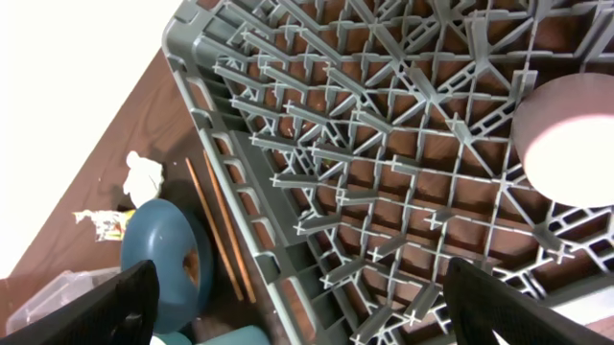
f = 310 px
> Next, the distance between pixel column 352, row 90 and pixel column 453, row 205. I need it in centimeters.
15.4 cm
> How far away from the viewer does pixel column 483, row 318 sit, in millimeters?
67 mm
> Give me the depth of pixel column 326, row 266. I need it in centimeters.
36.2 cm
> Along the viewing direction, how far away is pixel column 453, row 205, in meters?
0.298 m
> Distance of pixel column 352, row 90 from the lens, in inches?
13.0 in
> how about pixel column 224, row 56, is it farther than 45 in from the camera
no
